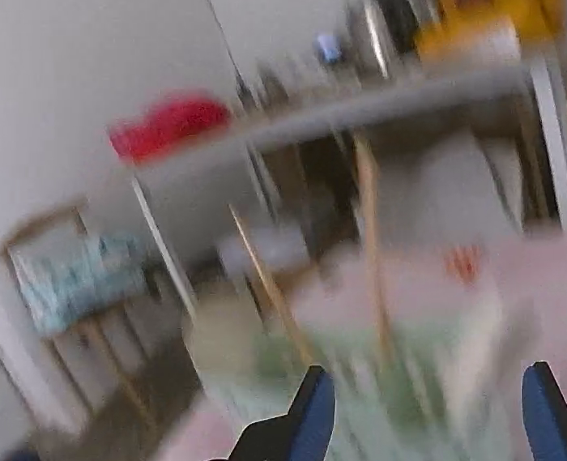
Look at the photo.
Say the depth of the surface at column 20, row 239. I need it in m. 1.51
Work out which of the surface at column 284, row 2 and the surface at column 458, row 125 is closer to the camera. surface at column 458, row 125
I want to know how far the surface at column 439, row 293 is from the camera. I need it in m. 0.58
